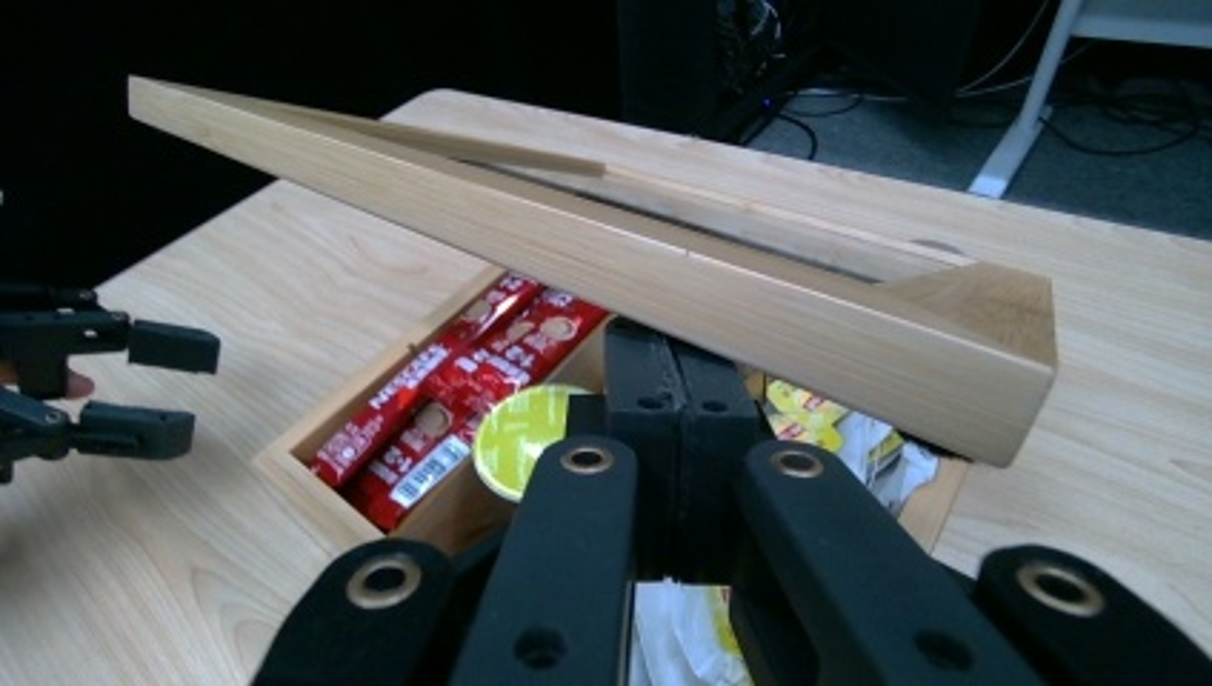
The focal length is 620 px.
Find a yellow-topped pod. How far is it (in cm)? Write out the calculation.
Pixel: (521, 430)
Edge pixels: (483, 485), (554, 384)
Size in pixels = √((554 - 483)² + (485 - 384)²) = 123 px
Real size ≈ 4.8 cm
Distance = focal length × real size / size in pixels = 620 × 4.8 / 123 = 24.2 cm
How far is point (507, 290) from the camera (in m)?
0.297
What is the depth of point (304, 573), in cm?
29.5
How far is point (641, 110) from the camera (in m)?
1.820
